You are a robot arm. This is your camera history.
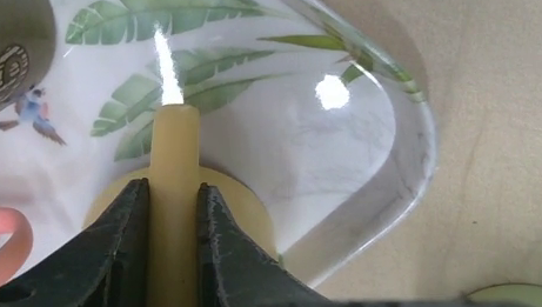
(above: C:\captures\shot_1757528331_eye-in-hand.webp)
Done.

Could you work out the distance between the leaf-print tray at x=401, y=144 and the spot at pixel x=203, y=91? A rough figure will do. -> 3in
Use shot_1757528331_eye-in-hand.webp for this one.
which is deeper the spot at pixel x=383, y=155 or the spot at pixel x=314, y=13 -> the spot at pixel x=383, y=155
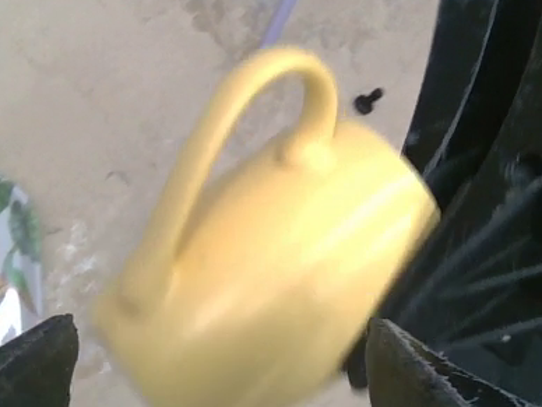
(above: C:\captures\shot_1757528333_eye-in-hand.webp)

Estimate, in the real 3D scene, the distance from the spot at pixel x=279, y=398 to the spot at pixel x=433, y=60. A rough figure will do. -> 5in
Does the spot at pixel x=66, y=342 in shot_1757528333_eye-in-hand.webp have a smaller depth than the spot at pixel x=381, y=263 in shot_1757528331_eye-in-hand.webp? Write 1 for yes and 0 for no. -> 1
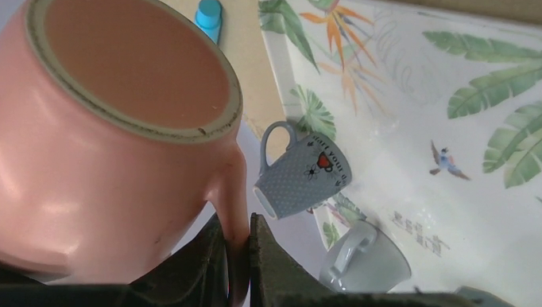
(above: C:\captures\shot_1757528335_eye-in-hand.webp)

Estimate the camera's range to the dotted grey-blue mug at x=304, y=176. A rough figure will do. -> 13in
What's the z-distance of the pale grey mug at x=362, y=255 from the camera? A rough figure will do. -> 14in
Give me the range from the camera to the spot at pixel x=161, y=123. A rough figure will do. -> 3in
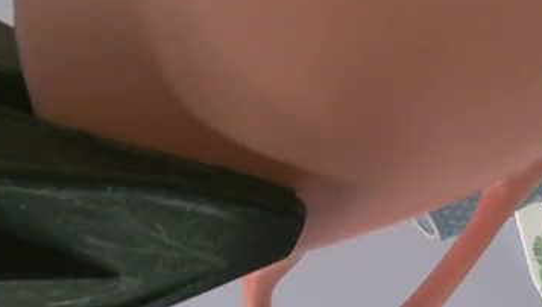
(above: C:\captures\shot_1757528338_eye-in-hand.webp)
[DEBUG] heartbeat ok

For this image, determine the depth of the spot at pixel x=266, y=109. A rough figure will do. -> 4in
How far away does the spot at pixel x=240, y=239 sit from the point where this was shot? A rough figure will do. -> 5in
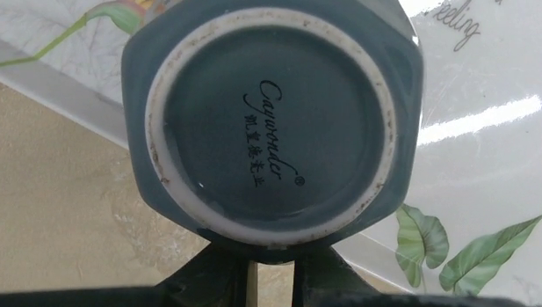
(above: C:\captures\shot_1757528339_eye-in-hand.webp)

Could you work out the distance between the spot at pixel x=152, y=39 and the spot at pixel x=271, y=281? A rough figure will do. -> 3in
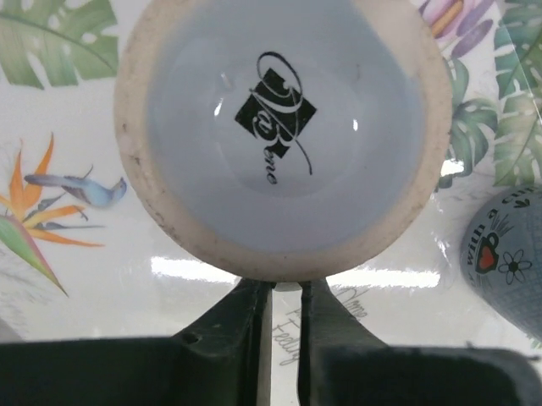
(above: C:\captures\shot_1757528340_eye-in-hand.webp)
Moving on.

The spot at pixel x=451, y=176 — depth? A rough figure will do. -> 7in
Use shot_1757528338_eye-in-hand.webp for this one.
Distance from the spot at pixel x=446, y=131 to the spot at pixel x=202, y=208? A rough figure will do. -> 2in
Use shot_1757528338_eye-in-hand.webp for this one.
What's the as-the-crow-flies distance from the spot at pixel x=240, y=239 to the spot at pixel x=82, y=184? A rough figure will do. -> 1in
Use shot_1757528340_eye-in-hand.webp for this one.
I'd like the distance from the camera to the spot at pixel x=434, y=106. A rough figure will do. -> 4in
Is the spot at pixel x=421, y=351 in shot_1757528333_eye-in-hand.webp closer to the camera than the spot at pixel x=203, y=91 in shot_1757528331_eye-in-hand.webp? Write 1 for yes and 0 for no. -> 1
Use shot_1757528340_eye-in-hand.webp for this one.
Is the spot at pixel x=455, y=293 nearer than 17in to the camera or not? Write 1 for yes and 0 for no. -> 1
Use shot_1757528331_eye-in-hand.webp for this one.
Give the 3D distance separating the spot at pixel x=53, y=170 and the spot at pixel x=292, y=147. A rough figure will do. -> 4in
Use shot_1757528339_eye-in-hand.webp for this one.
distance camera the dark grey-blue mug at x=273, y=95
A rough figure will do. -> 3in
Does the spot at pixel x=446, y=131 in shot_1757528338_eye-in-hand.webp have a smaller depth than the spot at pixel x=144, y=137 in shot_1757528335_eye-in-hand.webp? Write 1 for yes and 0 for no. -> 0
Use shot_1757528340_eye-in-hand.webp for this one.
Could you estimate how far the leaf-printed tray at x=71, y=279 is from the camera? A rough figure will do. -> 8in
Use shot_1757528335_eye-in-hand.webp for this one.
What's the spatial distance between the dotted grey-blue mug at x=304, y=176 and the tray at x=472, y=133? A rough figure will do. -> 6in
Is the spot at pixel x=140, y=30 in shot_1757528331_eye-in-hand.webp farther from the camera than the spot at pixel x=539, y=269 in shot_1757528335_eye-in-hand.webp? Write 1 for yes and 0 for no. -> 0
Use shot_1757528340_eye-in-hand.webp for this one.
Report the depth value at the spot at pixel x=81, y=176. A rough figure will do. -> 7in
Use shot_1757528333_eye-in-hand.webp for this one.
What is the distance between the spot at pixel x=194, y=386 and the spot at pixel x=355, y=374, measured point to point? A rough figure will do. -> 2in
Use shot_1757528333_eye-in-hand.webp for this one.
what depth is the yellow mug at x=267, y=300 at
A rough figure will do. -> 7in
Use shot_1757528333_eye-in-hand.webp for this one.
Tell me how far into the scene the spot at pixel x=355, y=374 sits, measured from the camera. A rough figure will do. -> 8in
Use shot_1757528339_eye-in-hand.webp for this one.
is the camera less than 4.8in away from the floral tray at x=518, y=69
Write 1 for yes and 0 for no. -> 0
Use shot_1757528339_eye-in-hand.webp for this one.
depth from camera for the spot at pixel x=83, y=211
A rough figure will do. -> 8in
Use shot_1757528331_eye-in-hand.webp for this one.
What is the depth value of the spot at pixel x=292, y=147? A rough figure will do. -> 8in
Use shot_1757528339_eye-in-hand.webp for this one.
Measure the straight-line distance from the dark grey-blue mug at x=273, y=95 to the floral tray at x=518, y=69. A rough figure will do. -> 6in
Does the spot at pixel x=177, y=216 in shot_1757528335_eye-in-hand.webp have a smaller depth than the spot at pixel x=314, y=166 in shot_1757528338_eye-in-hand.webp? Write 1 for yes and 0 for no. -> 1
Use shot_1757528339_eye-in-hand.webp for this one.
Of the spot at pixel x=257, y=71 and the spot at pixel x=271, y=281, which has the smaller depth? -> the spot at pixel x=257, y=71
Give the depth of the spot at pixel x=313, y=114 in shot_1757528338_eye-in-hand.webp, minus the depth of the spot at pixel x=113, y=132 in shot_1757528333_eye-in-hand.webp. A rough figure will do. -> -15in
